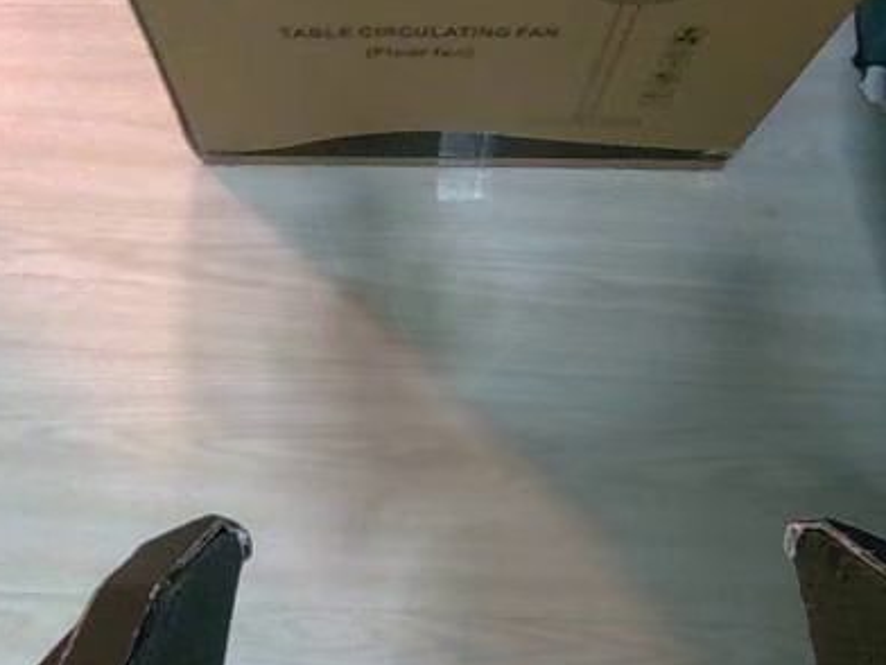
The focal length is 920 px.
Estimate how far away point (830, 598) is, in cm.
10.2
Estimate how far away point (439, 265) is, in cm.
71.6
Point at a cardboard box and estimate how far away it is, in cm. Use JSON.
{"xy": [502, 26], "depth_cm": 51.8}
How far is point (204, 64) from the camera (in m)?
0.561
